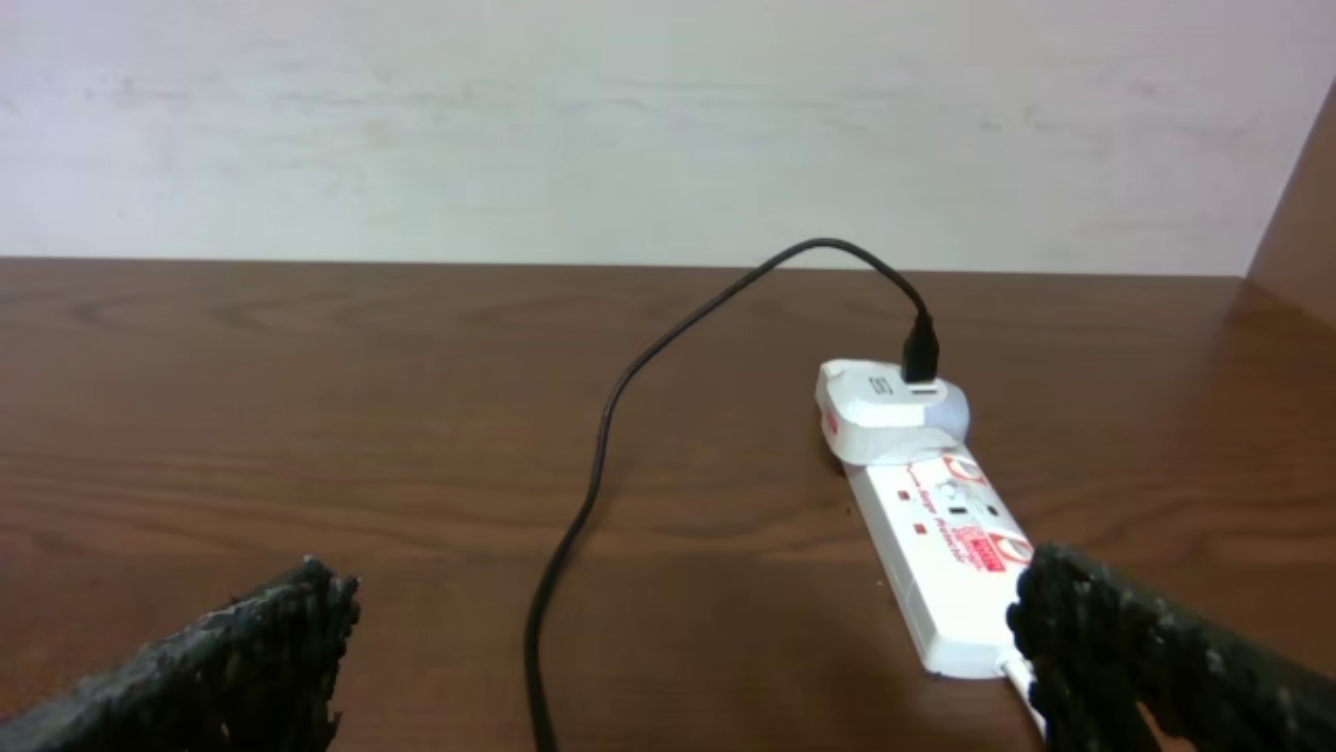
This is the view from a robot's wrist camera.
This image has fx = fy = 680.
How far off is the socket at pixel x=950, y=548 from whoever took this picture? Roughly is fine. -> 12 inches, roughly.
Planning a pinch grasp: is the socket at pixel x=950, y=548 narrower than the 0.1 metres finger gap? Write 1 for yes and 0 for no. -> 1
